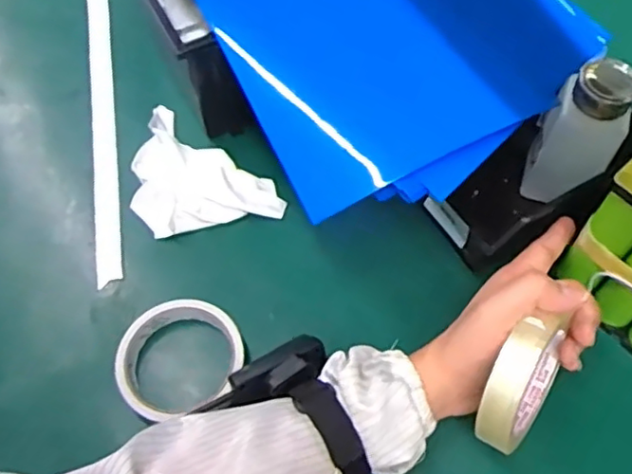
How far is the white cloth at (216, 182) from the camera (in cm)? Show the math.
Edge pixels: (129, 204), (287, 204)
Real size: about 13.6 cm
Size in pixels = 287 - 129 = 158 px
Focal length: about 620 px
Depth = focal length * real size / size in pixels = 620 * 13.6 / 158 = 53.4 cm
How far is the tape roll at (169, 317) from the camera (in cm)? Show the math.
Edge pixels: (122, 397), (227, 313)
Real size: about 10.0 cm
Size in pixels = sqrt((227 - 122)^2 + (397 - 313)^2) = 134 px
Depth = focal length * real size / size in pixels = 620 * 10.0 / 134 = 46.3 cm
